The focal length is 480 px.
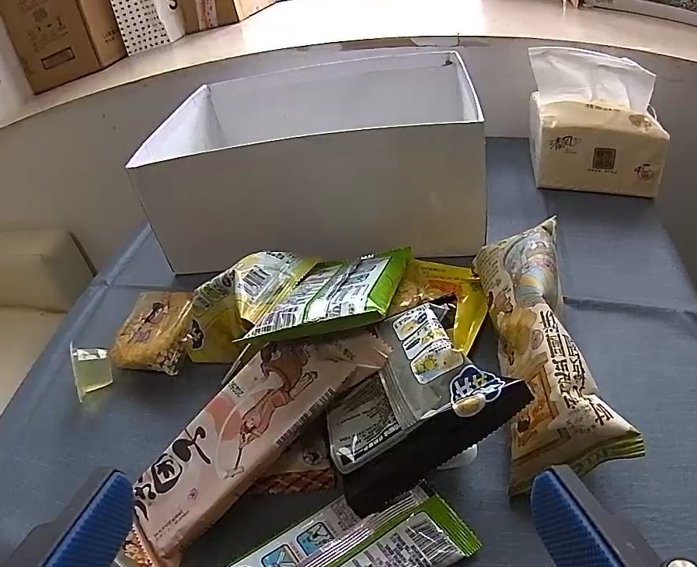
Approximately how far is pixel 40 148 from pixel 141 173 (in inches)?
22.28

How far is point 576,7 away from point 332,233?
0.63 metres

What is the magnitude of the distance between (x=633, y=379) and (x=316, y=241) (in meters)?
0.27

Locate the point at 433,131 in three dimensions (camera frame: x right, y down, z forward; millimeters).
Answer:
(59, -107, 321)

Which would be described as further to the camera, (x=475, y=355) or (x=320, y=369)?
(x=475, y=355)

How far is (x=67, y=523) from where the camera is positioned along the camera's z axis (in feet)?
0.25

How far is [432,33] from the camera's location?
1.680 feet

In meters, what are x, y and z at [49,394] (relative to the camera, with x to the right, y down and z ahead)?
(-0.259, 0.091, 0.347)

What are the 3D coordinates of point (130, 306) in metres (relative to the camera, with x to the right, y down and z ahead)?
(-0.203, 0.018, 0.415)

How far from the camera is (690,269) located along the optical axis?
0.59 m

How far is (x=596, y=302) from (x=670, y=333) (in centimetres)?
6.4

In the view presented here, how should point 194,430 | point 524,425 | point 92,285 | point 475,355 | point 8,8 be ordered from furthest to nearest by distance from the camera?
1. point 8,8
2. point 92,285
3. point 475,355
4. point 194,430
5. point 524,425

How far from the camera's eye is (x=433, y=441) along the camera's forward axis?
8.56 inches

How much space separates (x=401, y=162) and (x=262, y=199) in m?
0.11

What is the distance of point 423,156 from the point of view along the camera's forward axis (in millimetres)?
334

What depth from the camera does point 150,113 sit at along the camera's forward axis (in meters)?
0.65

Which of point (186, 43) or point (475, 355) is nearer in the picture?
point (475, 355)

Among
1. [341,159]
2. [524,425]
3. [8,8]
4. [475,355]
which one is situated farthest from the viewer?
[8,8]

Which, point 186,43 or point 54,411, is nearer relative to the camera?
point 54,411

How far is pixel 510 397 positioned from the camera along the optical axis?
219 mm

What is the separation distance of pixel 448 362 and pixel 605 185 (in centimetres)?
32.5

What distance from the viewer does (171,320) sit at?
0.34 meters

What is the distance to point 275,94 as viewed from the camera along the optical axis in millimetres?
514
